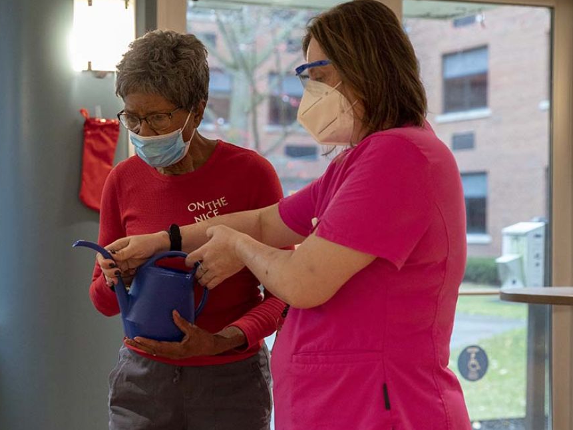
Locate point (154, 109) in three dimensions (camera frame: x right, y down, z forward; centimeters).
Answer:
(-24, -19, 173)

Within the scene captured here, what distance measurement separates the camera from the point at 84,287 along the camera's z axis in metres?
3.09

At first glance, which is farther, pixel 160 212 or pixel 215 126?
pixel 215 126

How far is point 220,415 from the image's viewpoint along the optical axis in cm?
165

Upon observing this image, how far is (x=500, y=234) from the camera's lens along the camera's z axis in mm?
4149

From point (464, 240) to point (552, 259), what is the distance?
2925 millimetres

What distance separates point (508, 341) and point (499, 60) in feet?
3.99

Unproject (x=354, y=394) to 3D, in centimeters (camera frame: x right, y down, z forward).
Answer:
(9, 25, 133)

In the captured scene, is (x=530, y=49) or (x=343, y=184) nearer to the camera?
(x=343, y=184)

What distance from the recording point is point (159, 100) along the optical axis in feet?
5.67

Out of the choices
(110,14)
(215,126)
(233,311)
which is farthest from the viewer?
(215,126)

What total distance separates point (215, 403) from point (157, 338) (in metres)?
0.16

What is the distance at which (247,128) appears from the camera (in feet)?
12.2

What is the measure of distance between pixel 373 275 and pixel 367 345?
0.10 meters

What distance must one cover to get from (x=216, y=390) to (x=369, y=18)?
2.28 feet

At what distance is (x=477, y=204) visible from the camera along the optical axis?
4129 mm

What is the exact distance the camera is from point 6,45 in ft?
10.1

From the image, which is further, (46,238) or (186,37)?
(46,238)

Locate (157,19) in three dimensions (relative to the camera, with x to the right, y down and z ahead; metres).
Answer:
(-0.47, -0.72, 3.46)

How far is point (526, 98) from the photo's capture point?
13.7ft

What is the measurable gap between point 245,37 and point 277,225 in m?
2.13

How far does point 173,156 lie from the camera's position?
5.71 feet

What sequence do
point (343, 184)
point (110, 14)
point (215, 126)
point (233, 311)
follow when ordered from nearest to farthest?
point (343, 184) → point (233, 311) → point (110, 14) → point (215, 126)
